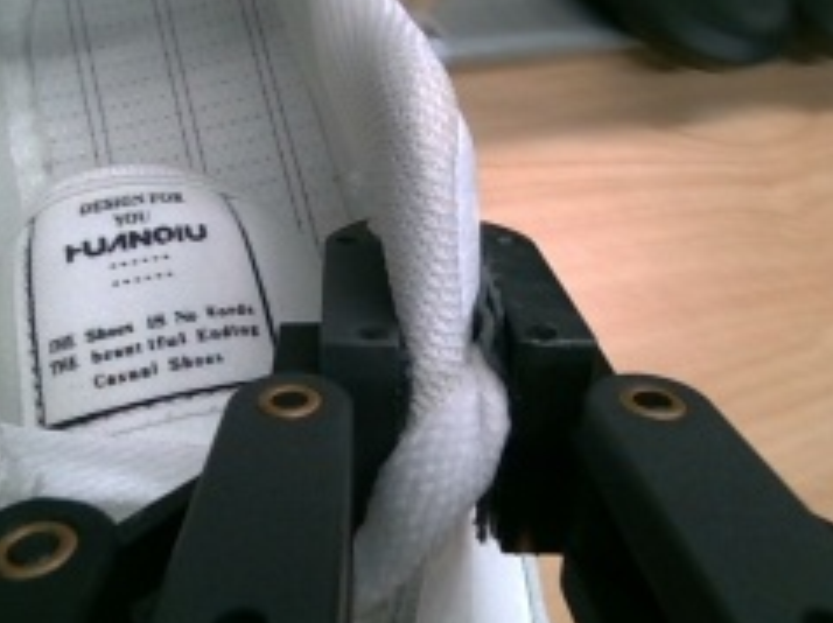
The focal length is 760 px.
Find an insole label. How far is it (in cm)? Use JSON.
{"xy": [138, 302], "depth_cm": 13.4}
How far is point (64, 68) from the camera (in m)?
0.165
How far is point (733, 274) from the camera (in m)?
0.287
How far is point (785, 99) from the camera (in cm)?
33.9
